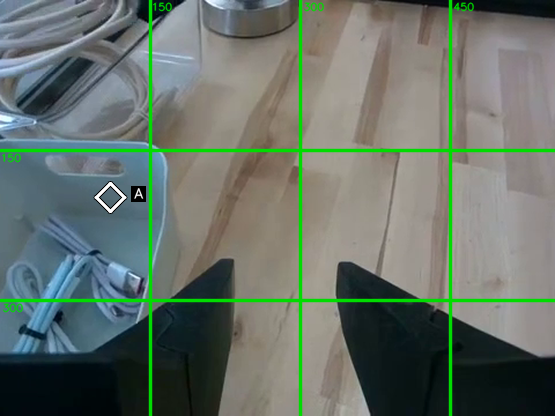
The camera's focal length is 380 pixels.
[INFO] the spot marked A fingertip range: 227 millimetres
